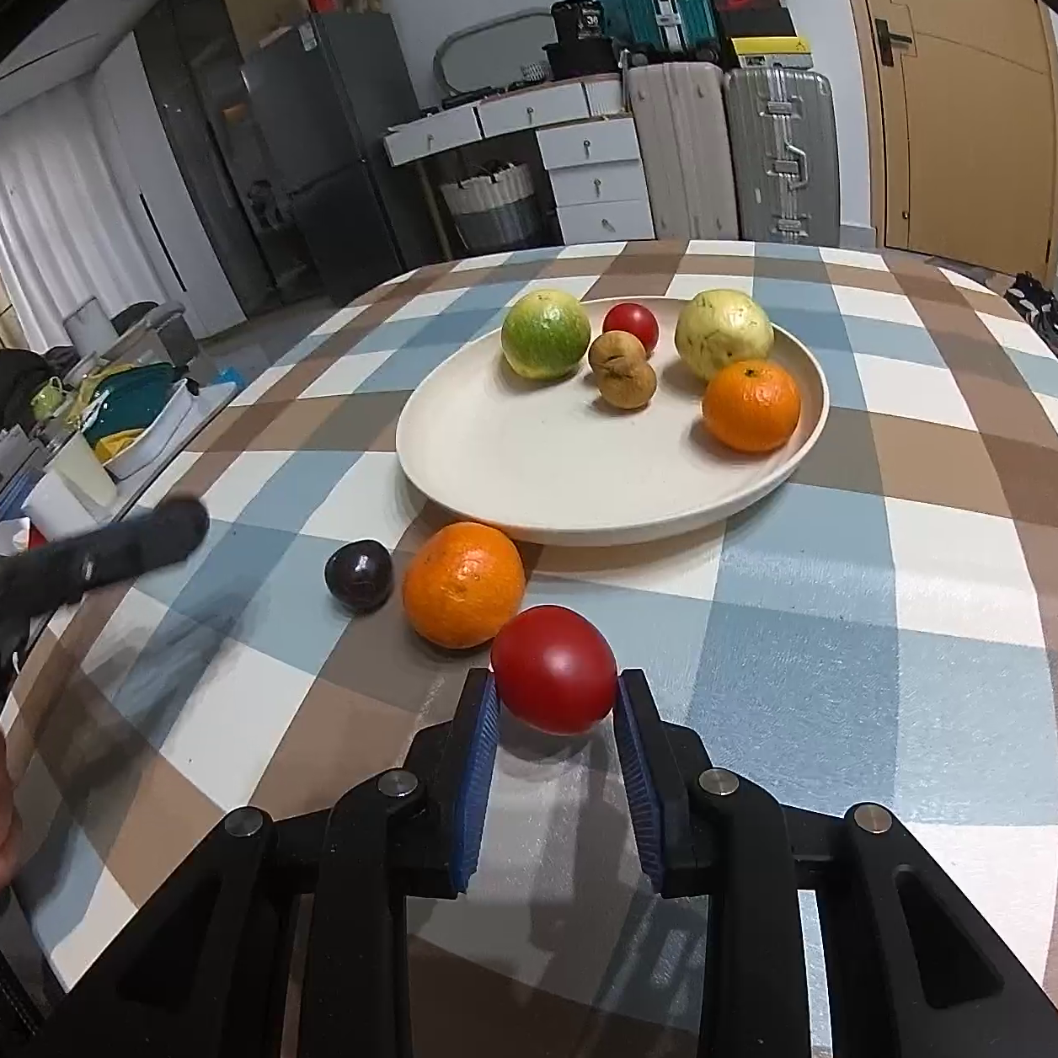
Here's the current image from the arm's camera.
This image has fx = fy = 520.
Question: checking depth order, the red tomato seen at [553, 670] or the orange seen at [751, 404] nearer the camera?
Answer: The red tomato.

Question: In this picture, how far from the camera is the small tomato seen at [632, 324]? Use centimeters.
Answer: 25.3 centimeters.

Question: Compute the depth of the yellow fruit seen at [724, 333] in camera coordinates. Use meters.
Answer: 0.205 meters.

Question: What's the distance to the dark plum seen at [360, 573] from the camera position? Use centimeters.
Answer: 18.1 centimeters.

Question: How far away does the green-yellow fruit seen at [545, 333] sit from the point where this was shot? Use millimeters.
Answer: 243 millimeters.

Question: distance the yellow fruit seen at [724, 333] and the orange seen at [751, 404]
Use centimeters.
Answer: 4.7 centimeters.

